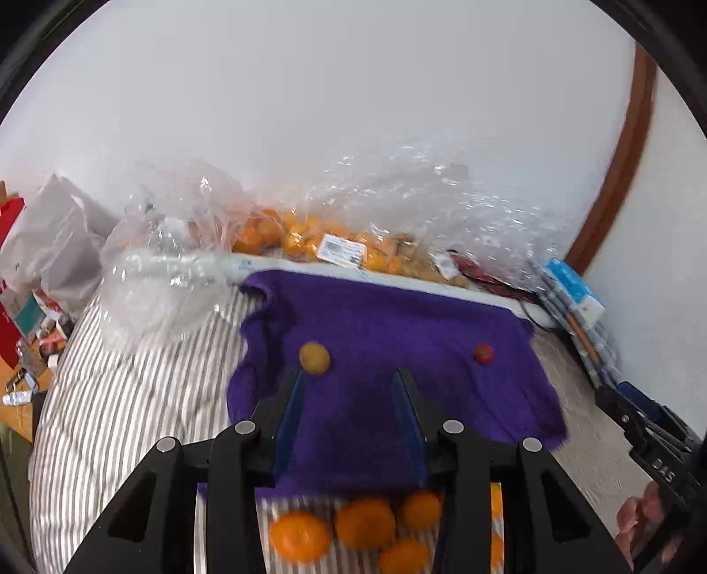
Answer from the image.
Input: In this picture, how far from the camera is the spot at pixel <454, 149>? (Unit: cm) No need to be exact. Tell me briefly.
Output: Looks like 37 centimetres.
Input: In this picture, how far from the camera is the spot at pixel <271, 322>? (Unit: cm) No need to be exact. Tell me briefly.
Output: Looks like 24 centimetres.
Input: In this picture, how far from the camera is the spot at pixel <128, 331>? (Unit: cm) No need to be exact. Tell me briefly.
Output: Looks like 21 centimetres.
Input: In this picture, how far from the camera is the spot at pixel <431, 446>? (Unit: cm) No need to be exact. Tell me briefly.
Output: Looks like 7 centimetres.
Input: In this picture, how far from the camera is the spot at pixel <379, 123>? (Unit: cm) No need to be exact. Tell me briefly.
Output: Looks like 33 centimetres.
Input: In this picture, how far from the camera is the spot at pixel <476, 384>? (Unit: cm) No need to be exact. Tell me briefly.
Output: Looks like 27 centimetres.
